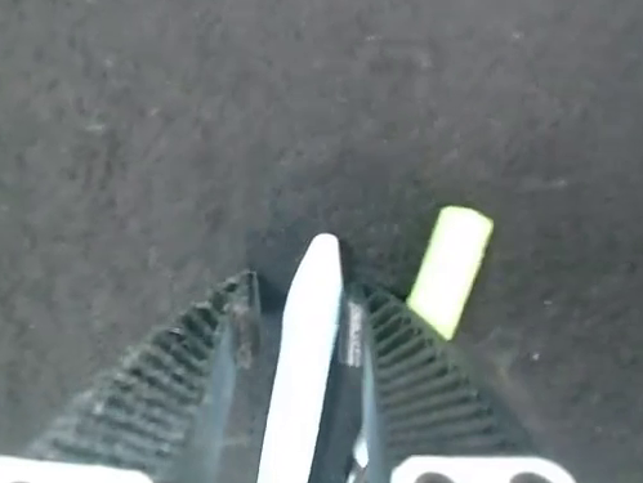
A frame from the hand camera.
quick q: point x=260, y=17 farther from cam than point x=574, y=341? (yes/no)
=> No
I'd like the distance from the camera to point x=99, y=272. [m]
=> From where the picture was taken, point x=99, y=272 is about 0.118m away.
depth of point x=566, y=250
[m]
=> The depth at point x=566, y=250 is 0.114m.
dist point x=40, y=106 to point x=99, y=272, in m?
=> The segment joining point x=40, y=106 and point x=99, y=272 has a length of 0.034m.
